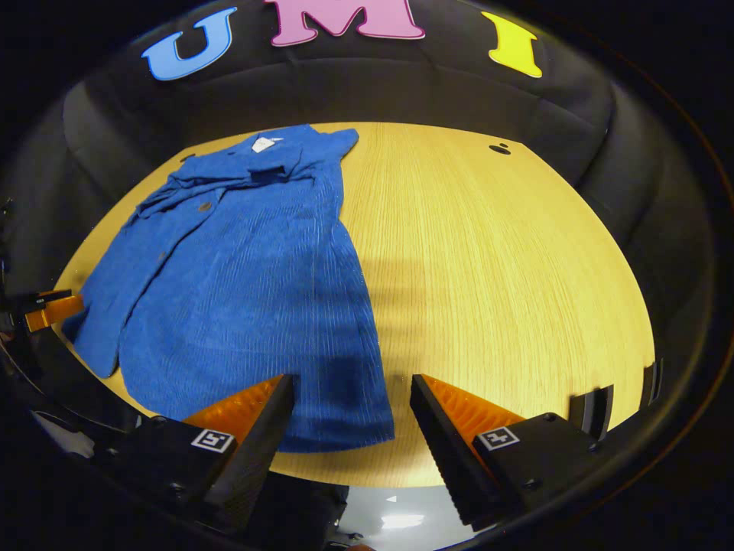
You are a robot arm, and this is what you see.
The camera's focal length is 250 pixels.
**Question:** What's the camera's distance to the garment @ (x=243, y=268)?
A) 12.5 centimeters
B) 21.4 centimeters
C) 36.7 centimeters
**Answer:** B) 21.4 centimeters

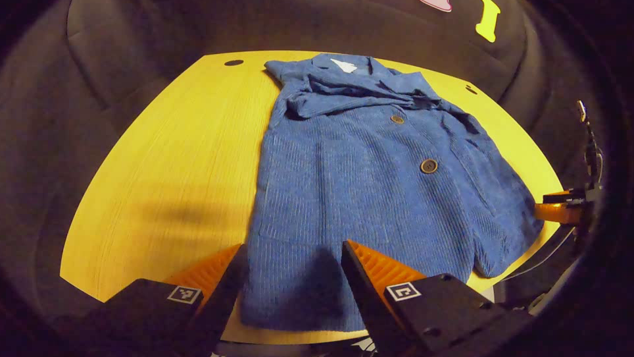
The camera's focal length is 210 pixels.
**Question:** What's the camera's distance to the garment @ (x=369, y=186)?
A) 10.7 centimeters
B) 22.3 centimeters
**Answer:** B) 22.3 centimeters

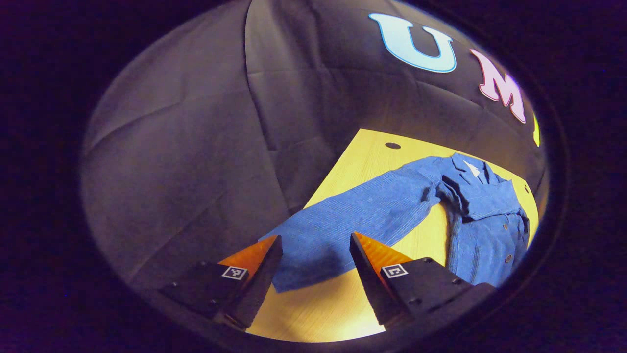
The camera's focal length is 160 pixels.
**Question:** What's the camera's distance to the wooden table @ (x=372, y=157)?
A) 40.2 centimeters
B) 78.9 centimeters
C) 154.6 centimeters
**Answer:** A) 40.2 centimeters

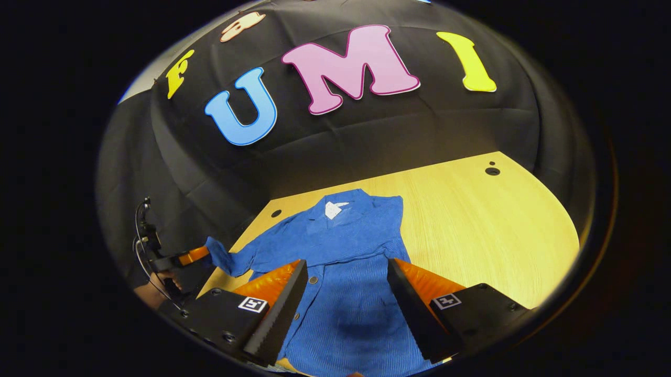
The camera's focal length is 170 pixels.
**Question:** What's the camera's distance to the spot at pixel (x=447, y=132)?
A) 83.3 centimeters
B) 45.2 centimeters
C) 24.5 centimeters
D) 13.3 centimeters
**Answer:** B) 45.2 centimeters

